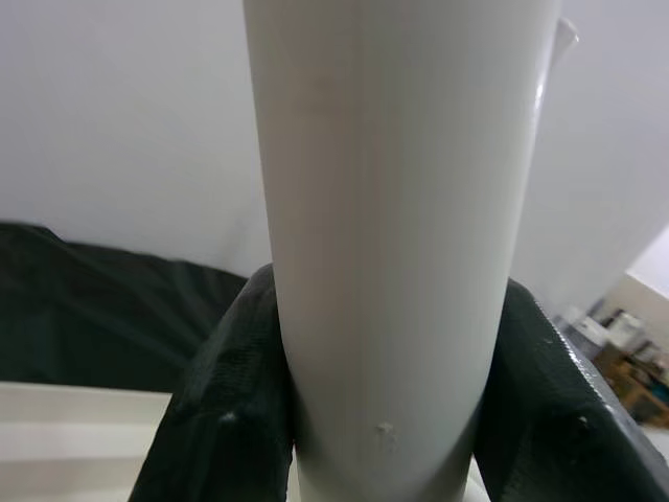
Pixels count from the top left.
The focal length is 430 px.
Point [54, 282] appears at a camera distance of 458 mm.
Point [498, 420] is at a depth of 61 mm.
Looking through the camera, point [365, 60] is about 50 mm away.
